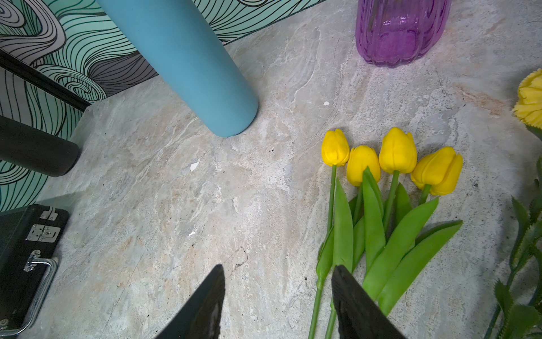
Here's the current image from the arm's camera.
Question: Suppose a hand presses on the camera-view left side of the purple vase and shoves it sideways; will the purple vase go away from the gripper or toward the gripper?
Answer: Away from the gripper

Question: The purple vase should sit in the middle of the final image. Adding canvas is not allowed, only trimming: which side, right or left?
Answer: Left

